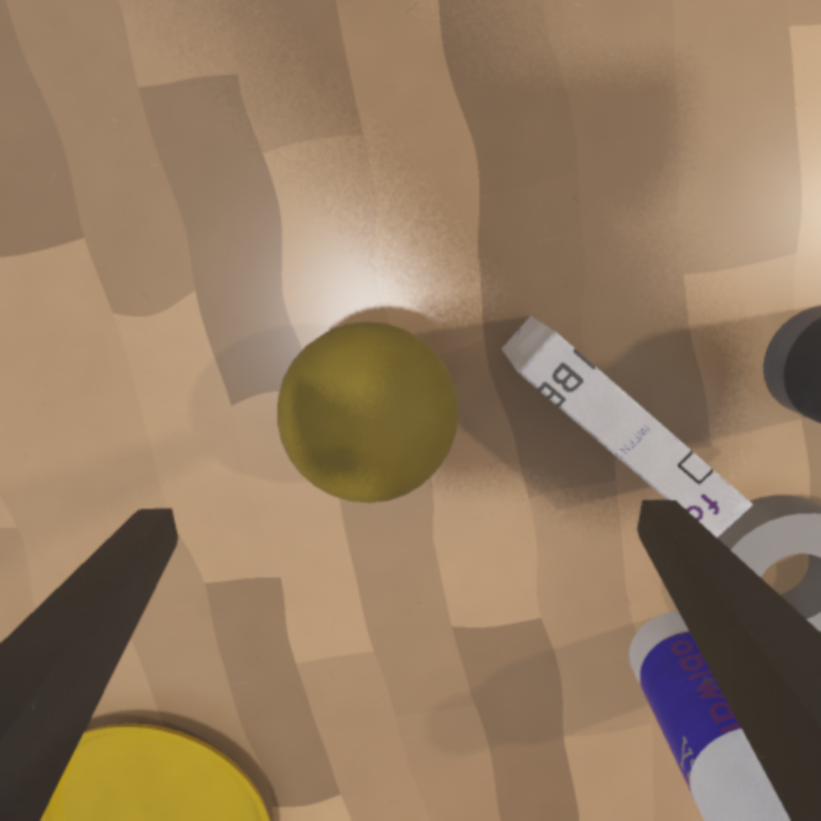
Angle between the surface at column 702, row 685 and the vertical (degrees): 0 deg
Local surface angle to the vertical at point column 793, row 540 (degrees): 90 deg
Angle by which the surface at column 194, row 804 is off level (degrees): 0 deg
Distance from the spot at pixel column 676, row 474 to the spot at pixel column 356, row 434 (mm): 109 mm
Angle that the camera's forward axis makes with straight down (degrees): 15 deg
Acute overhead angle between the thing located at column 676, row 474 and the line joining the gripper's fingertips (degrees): 41 deg
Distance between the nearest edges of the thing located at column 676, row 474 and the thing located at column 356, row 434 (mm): 22 mm
